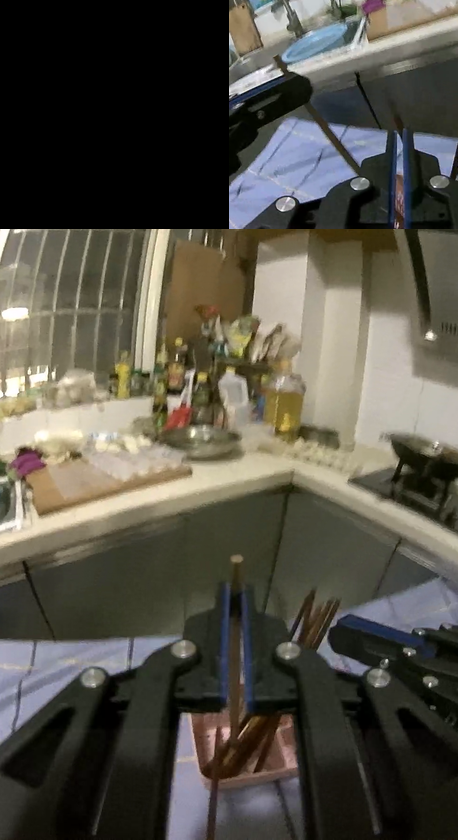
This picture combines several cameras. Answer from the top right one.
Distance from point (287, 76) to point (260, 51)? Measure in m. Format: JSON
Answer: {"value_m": 1.109}
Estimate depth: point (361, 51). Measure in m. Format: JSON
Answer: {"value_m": 0.610}
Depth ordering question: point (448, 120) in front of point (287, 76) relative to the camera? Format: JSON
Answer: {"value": false}
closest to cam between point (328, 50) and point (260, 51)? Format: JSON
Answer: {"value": "point (328, 50)"}
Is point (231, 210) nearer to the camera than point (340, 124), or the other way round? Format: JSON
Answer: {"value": "point (231, 210)"}
